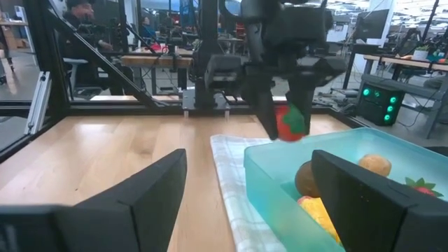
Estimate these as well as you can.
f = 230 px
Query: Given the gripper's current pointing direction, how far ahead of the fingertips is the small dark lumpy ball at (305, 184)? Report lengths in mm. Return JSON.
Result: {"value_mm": 140}
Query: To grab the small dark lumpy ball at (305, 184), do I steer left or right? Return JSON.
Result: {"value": "right"}
